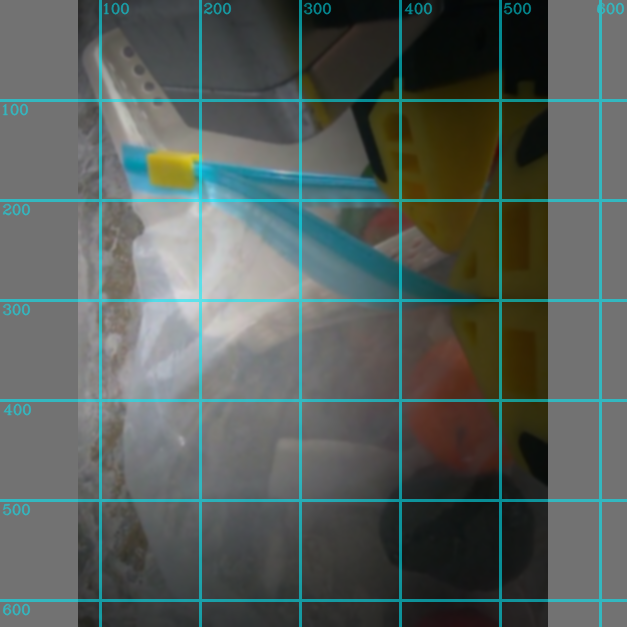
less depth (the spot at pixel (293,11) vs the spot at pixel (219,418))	the spot at pixel (293,11)
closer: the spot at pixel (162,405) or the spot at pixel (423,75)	the spot at pixel (423,75)
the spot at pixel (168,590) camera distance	0.253 m
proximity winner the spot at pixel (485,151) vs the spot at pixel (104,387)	the spot at pixel (485,151)
